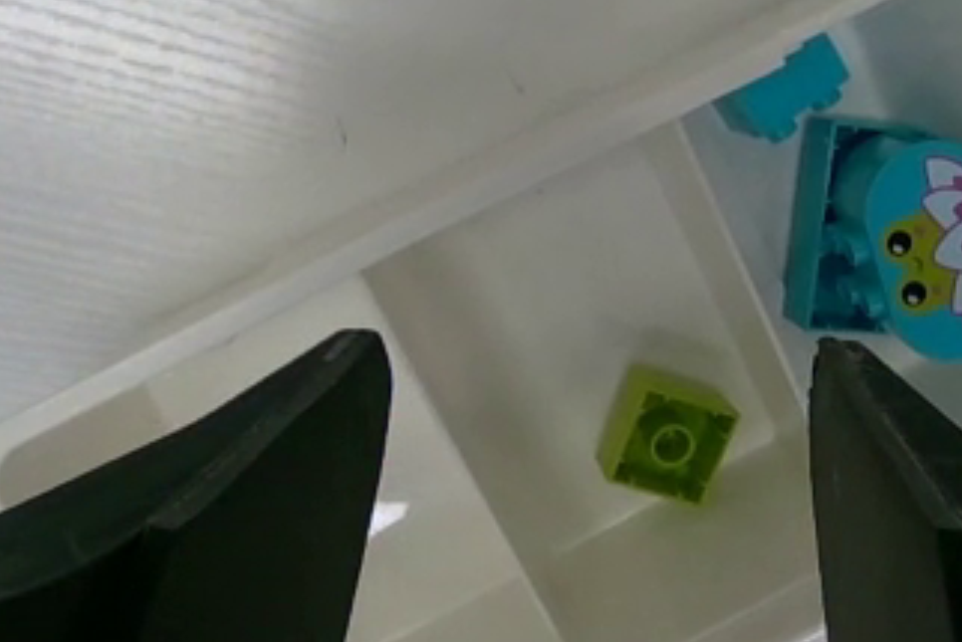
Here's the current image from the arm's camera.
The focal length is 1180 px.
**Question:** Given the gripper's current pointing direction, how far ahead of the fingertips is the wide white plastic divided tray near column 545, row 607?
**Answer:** roughly 4.8 centimetres

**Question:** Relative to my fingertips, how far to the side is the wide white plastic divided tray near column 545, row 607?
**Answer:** left: 1.8 centimetres

